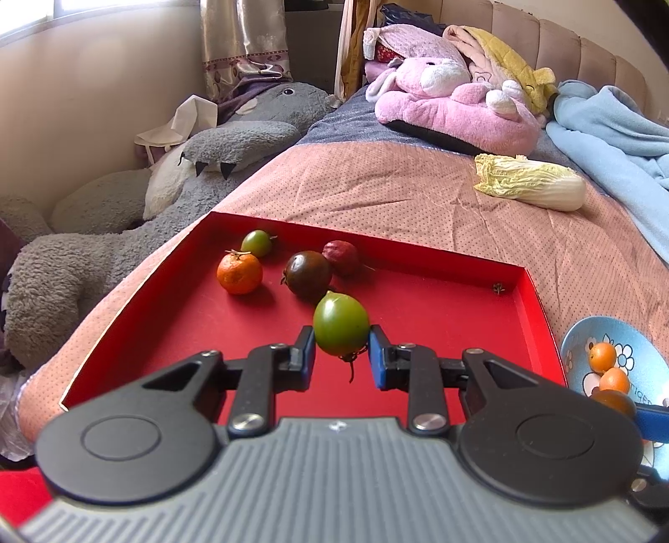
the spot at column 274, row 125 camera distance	90.7 cm
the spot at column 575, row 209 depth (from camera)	42.2 cm
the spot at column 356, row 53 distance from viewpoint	110.0 cm
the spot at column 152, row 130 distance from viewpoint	103.0 cm
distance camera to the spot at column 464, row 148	53.6 cm
